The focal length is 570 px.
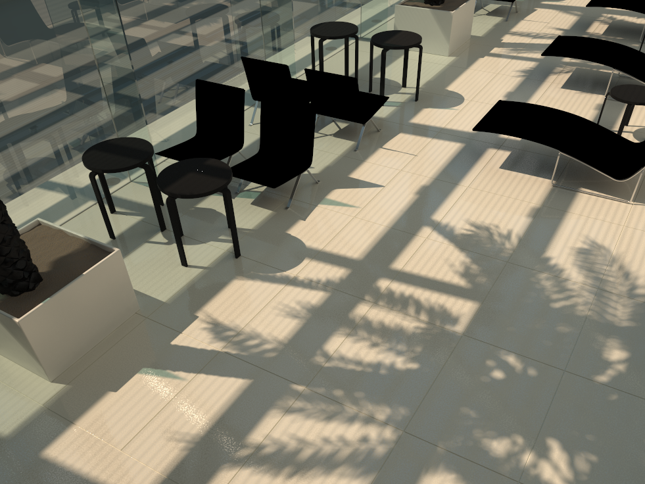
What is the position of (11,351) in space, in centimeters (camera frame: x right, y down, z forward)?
(-246, 85, 443)

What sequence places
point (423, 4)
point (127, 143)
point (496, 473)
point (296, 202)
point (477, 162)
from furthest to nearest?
point (423, 4) → point (477, 162) → point (296, 202) → point (127, 143) → point (496, 473)

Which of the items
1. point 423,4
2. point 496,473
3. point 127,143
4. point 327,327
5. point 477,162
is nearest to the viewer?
point 496,473

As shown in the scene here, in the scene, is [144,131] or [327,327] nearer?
[327,327]

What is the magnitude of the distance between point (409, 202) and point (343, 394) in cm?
281

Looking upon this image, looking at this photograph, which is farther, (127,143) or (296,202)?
(296,202)

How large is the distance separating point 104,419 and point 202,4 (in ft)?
17.1

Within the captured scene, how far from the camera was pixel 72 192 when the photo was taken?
6273 millimetres

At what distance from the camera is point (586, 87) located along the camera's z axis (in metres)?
8.79

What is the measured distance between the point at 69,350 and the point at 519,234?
4298 millimetres

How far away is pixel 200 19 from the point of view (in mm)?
7368

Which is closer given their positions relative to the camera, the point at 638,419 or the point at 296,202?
the point at 638,419

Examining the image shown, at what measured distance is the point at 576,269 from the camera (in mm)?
5346

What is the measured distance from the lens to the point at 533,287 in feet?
16.9

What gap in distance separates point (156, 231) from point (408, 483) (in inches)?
150

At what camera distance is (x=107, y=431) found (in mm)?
3954

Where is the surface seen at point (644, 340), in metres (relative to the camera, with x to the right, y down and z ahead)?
(2.58, 0.79, 4.56)

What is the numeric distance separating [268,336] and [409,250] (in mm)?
1740

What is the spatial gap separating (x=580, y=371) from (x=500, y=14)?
30.1 feet

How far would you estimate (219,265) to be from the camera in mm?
5559

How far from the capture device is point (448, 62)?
32.1 feet

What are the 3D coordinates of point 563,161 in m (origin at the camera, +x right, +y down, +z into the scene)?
(2.83, -0.92, 7.03)

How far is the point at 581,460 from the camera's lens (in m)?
3.64
